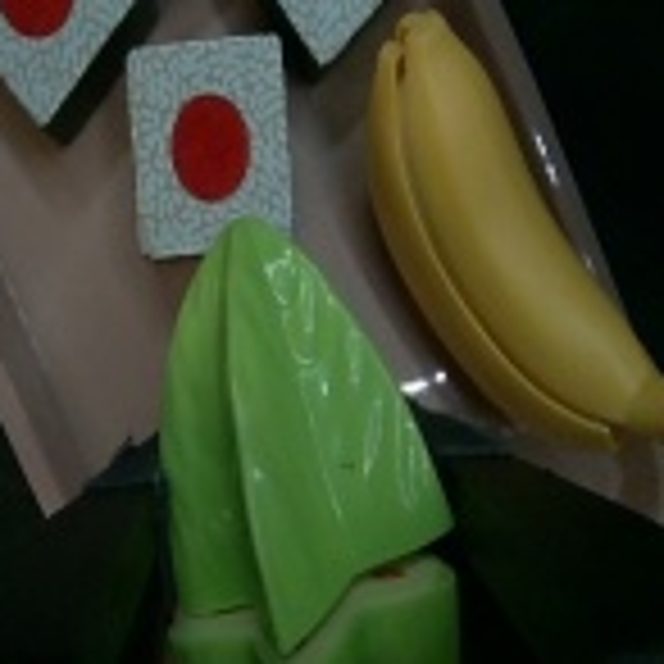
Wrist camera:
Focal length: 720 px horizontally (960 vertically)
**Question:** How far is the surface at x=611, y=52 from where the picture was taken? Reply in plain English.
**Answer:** Somewhere near 213 mm.

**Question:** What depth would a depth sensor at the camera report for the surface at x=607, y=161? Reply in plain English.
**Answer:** 214 mm.

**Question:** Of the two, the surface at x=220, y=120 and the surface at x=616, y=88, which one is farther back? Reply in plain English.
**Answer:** The surface at x=616, y=88 is farther.

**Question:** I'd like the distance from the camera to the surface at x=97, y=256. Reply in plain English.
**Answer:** Maybe 200 mm.

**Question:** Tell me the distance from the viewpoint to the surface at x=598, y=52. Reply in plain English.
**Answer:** Approximately 213 mm.

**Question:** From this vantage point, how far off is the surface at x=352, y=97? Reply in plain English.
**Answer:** Estimated at 203 mm.

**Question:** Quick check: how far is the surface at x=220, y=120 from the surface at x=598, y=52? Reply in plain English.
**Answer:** I'd say 110 mm.

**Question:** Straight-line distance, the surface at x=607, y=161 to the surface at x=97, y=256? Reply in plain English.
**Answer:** 148 mm

